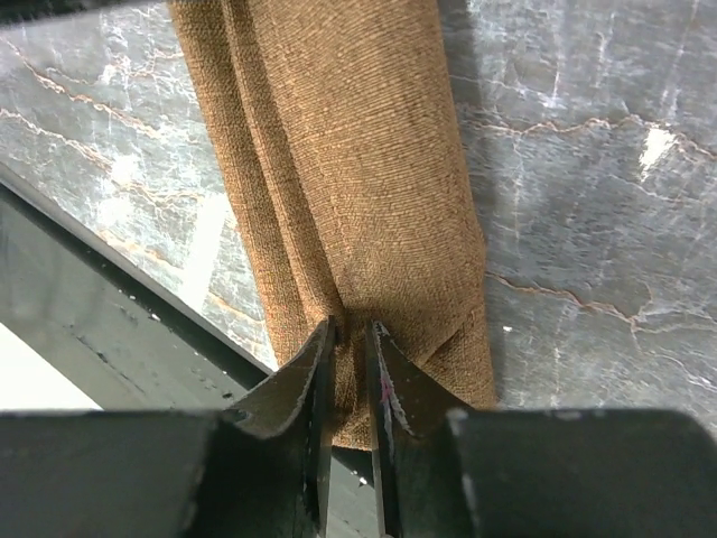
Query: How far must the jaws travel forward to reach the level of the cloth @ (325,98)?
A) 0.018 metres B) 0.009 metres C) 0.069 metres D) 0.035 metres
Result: D) 0.035 metres
